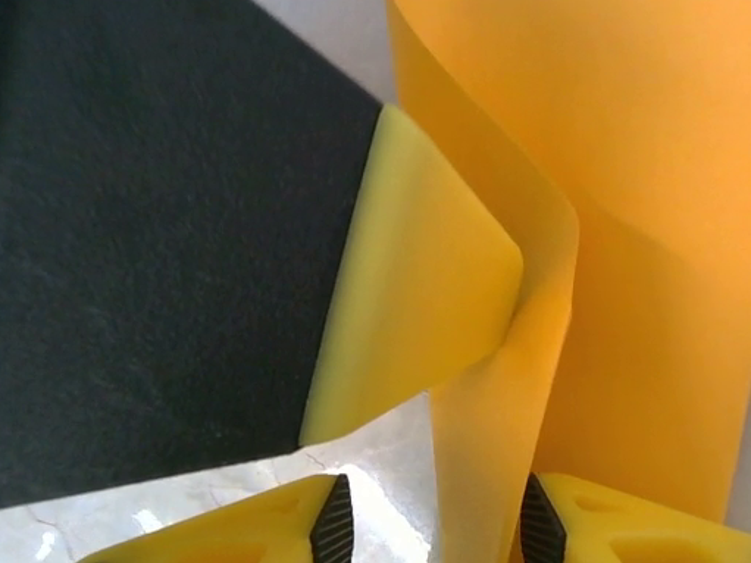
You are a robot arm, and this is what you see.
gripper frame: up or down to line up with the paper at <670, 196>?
Up.
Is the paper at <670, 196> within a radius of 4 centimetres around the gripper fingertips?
No.
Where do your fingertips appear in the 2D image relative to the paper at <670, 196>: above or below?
Below.
